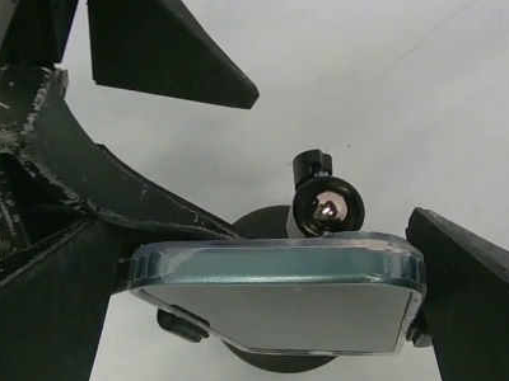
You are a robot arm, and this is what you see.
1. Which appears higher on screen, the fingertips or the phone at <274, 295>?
the fingertips
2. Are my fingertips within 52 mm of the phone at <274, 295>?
yes
